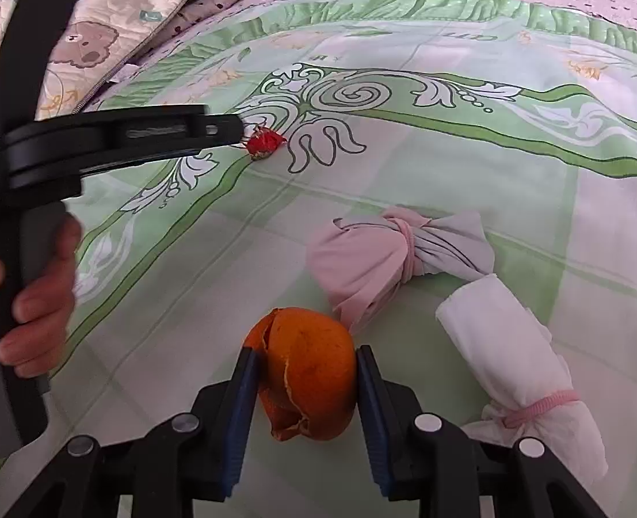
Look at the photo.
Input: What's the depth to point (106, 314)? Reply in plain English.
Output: The distance from the camera to point (106, 314) is 203 millimetres.
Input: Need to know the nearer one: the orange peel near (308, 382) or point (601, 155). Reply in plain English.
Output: Measured from the camera, the closer of the orange peel near (308, 382) and point (601, 155) is the orange peel near (308, 382).
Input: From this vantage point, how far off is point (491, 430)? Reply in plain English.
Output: The distance from the camera to point (491, 430) is 100 millimetres.
